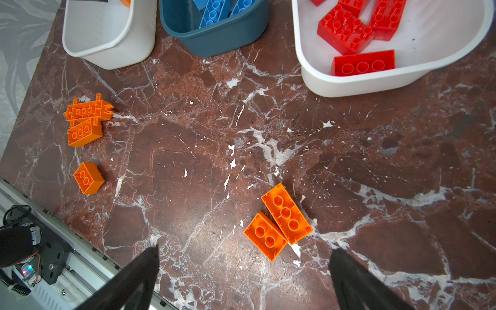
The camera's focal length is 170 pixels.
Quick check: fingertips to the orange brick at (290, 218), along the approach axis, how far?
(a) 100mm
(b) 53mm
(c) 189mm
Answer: (a) 100mm
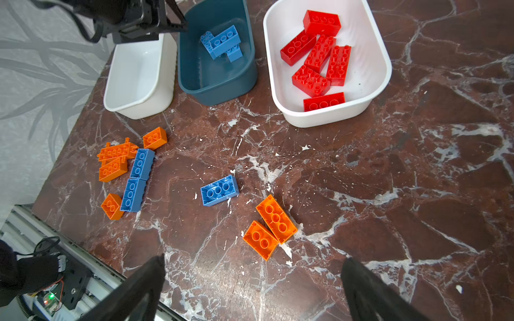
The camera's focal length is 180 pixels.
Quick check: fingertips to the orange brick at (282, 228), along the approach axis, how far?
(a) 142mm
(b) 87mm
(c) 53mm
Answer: (a) 142mm
